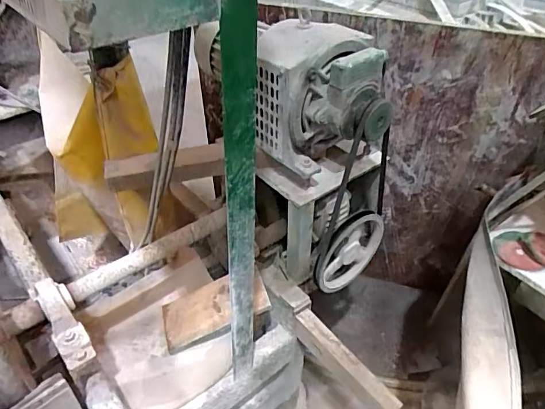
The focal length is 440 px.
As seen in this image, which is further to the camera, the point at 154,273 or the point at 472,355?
the point at 154,273

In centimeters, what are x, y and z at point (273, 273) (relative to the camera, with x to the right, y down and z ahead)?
(0.3, 15.9, 102.2)

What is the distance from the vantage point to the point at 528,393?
4.032ft

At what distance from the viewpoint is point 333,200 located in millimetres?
933

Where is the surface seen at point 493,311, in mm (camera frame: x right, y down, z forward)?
(381, 184, 768)

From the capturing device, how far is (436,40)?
97.7cm

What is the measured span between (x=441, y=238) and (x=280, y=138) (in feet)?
2.614

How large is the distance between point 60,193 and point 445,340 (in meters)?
1.284

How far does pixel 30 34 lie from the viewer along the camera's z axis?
124.9 centimetres

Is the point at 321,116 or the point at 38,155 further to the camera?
the point at 38,155

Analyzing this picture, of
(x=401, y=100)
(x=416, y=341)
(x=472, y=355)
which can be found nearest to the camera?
(x=472, y=355)

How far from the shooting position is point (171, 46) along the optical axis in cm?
56.0

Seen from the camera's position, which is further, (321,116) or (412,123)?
(412,123)

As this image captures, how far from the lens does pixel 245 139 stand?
1.898 feet

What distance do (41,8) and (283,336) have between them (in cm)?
82.3

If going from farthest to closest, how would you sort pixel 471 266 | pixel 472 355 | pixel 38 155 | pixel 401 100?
pixel 38 155, pixel 401 100, pixel 471 266, pixel 472 355

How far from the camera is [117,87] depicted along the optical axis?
2.673ft

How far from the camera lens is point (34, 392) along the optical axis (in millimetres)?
694

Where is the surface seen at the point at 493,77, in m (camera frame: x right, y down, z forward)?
(0.495, -0.285, 0.996)

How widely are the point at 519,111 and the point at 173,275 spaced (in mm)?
924

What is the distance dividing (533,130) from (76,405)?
1.134 m

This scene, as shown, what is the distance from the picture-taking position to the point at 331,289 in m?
1.020

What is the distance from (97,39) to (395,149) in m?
0.950
